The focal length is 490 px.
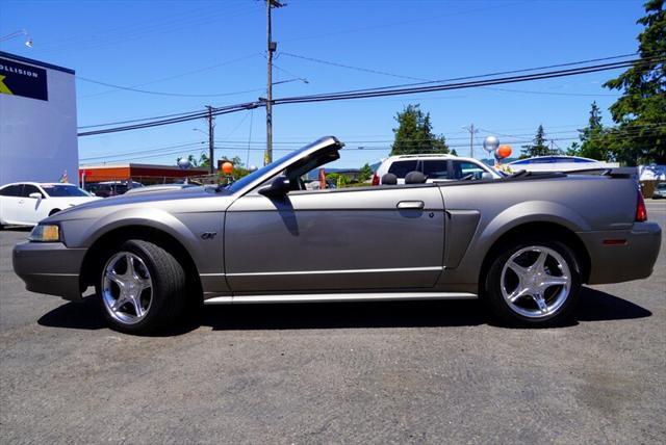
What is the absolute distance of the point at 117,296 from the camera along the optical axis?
398 cm

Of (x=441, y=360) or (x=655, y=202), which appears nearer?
(x=441, y=360)

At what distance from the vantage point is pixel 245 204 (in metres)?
3.83

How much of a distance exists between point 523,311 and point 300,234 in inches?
74.5

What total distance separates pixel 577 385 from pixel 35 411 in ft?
9.97

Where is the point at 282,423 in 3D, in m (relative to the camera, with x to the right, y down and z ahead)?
(-0.25, 1.01, 2.46)

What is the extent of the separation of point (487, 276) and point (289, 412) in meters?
2.08

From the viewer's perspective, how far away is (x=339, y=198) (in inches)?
152

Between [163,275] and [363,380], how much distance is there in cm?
177

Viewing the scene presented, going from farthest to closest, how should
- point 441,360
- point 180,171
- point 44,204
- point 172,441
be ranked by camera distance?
point 180,171
point 44,204
point 441,360
point 172,441

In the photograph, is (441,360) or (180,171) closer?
(441,360)

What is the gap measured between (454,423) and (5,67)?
2406 cm

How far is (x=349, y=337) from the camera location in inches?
148

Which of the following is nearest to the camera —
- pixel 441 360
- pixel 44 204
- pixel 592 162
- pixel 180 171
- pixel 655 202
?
pixel 441 360

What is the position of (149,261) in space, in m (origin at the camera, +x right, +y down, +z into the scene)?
(-1.42, 0.30, 3.77)

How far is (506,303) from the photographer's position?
3.89m

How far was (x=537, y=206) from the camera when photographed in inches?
152

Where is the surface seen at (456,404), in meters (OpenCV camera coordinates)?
(0.66, 0.98, 2.62)

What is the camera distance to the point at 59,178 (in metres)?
22.6

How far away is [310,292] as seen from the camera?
3848 millimetres

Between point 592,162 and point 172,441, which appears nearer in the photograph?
point 172,441

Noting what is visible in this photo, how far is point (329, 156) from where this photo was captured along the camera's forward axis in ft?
13.9

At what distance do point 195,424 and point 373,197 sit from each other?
2.12m
